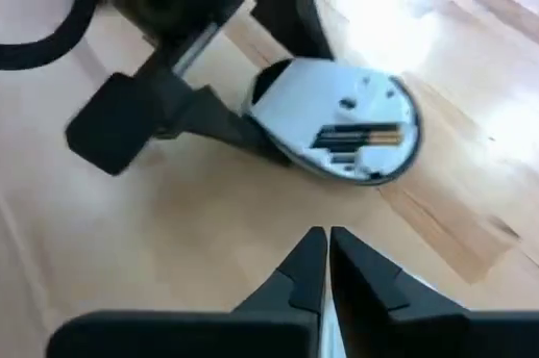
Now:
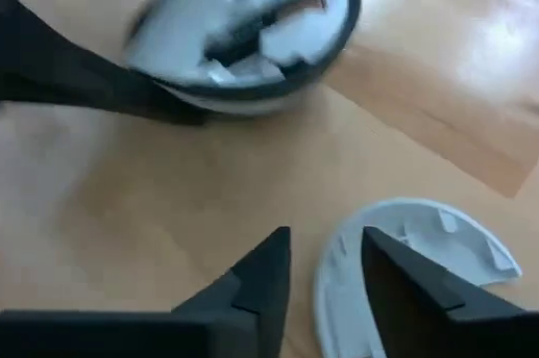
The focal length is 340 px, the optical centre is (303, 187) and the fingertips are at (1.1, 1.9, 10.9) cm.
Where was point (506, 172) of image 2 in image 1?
[471, 266]
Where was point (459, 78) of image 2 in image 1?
[457, 195]
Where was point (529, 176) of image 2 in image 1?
[487, 273]
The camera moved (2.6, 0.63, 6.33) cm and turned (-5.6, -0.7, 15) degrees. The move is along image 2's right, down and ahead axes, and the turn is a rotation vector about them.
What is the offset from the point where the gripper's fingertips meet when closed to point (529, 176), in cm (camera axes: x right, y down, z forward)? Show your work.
In image 1: (487, 273)
Lens distortion: small
With the camera's turn undone = (487, 273) rotated by (5.6, 0.7, -15) degrees = (502, 189)
Disparity in x = 502 - 529 = -27 px
Pixels from centre = 502 - 303 = 199 px
Depth = (focal length · move right - pixels from centre · move ahead) / disparity = (340 · 2.6 - 199 · 6.33) / (-27) = (884 - 1259.67) / (-27) = -375.67 / (-27) = 13.9 cm
Right of the camera ≈ 9.4 cm
Down from the camera ≈ -0.4 cm
From the fingertips = (right, down, depth) - fingertips = (9.4, -0.4, 13.9) - (1.1, 1.9, 10.9) = (8.3, -2.3, 3.0) cm
Would closing now pinch that exact spot? no
